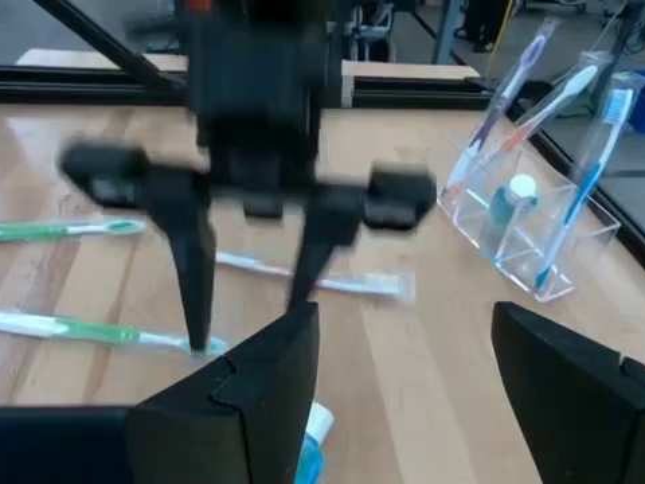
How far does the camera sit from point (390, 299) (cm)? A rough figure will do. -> About 37 centimeters.
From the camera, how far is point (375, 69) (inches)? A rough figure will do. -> Point (375, 69) sits about 29 inches away.
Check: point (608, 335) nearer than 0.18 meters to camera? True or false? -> False.
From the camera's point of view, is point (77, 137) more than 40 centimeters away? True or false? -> True.
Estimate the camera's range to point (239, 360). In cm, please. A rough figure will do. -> About 7 centimeters.
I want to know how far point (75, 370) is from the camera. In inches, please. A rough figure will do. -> Around 12 inches.
